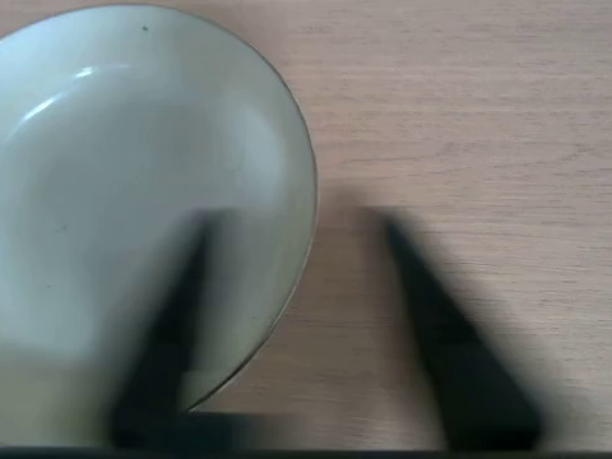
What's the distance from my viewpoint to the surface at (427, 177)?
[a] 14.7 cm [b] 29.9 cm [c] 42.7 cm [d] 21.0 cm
[a]
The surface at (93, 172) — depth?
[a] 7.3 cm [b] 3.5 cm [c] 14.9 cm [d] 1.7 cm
[c]
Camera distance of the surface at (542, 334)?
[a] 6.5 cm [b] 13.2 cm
[b]
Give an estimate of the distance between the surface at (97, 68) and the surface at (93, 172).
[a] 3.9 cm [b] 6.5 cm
[a]
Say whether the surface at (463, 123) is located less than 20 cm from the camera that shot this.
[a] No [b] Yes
[b]
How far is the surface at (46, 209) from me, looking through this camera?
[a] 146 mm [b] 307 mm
[a]
